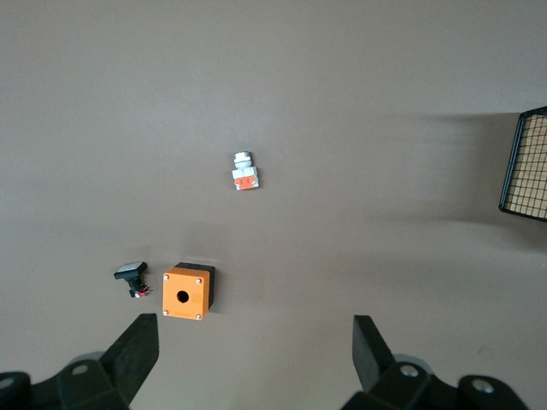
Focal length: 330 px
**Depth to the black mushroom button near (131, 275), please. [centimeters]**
60.4 cm

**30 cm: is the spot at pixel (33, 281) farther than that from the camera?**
Yes

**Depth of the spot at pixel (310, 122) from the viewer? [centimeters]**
55.5 cm

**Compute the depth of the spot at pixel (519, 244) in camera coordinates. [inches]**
21.3 in

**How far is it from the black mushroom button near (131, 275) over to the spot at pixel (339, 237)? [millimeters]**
384 mm

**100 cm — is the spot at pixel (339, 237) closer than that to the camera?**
Yes

